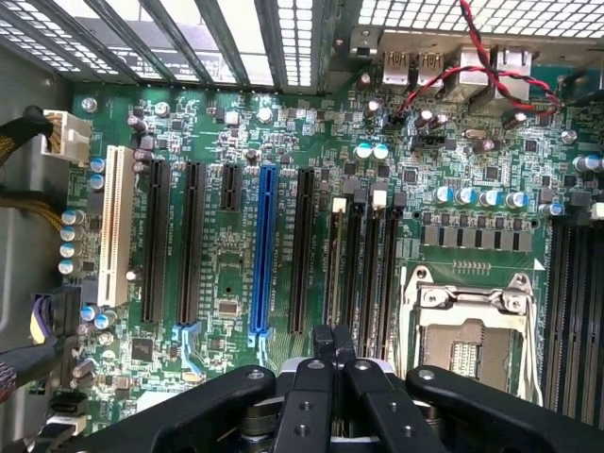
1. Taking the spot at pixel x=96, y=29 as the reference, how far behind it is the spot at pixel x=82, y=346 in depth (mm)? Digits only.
59
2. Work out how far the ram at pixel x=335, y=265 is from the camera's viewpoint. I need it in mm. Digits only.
206
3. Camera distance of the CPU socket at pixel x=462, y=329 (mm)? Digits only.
204
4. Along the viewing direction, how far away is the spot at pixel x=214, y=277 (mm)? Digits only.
209
